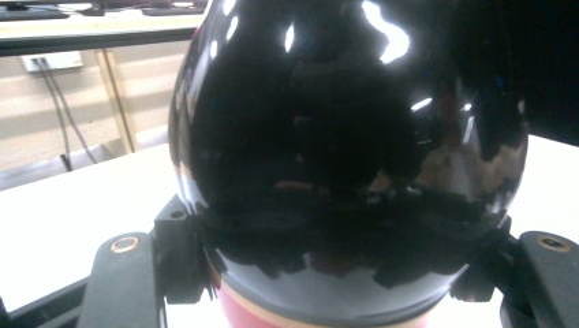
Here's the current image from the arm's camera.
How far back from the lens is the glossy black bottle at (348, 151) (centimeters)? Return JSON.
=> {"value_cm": 5.1}
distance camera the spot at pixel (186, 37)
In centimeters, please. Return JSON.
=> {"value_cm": 102.4}
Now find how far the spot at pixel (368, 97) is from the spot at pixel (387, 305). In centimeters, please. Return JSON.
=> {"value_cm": 5.0}
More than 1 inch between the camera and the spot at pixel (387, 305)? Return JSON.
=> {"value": true}
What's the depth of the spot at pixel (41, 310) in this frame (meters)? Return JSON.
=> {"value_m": 0.062}
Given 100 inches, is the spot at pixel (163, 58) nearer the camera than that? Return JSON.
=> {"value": true}
